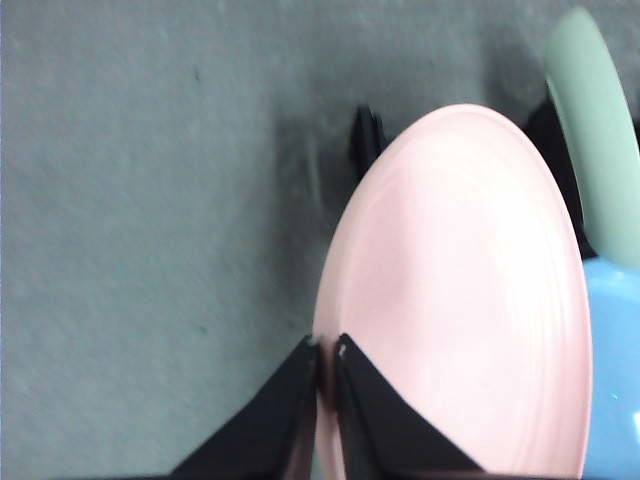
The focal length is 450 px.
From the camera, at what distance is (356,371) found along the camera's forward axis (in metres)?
0.099

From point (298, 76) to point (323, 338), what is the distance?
1.250 ft

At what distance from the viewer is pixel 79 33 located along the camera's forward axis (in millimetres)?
451

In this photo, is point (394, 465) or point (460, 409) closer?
point (394, 465)

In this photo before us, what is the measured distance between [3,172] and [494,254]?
0.423m

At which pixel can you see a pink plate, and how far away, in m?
(460,299), 0.224 m

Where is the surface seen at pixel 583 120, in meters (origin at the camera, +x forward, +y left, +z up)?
(0.273, -0.153, 0.072)

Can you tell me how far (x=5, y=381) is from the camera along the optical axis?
0.367m

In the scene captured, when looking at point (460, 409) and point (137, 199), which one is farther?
point (137, 199)

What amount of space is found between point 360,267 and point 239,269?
24.4cm

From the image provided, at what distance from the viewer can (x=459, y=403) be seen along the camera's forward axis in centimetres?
21.6

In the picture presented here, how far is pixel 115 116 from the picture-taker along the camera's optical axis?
430 millimetres

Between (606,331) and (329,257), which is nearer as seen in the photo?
(329,257)

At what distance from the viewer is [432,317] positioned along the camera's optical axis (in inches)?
8.22

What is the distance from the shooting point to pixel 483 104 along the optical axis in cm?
45.6

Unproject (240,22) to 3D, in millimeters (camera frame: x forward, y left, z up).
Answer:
(465, 89, 222)

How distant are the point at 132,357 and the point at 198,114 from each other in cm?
22.8

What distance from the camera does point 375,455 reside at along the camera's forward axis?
0.235 ft
